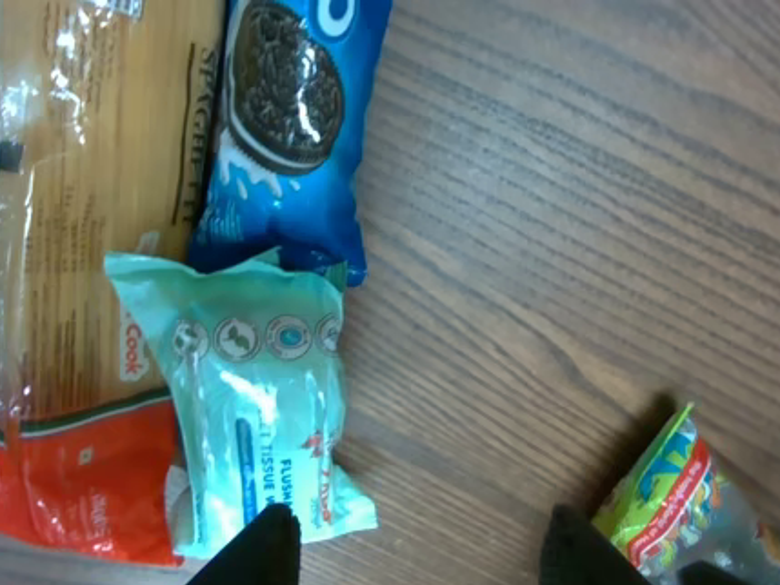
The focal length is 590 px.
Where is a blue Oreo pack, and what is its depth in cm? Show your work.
Position in the image: (304, 44)
Edge pixels: (219, 128), (361, 142)
Span in pixels = √((361 - 219)² + (142 - 128)²) = 143 px
Real span ≈ 4.3 cm
Distance from the camera = focal length × real span / span in pixels = 590 × 4.3 / 143 = 17.7 cm
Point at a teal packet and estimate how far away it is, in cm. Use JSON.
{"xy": [239, 324], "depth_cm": 18.0}
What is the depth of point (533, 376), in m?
0.249
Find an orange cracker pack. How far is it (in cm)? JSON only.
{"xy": [77, 79], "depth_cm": 15.4}
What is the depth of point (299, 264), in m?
0.193
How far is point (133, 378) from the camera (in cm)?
19.4
